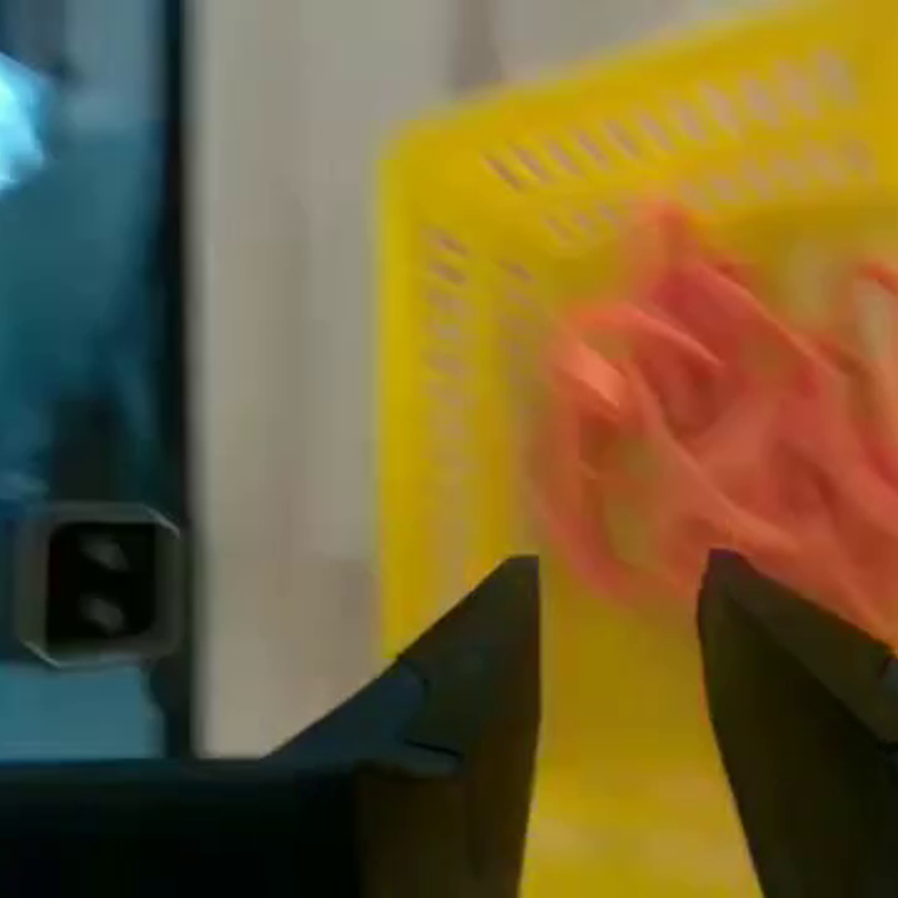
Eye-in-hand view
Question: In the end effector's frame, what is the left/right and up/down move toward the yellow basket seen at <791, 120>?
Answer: 35 mm to the right, 60 mm up

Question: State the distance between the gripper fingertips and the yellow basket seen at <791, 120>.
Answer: 101 mm

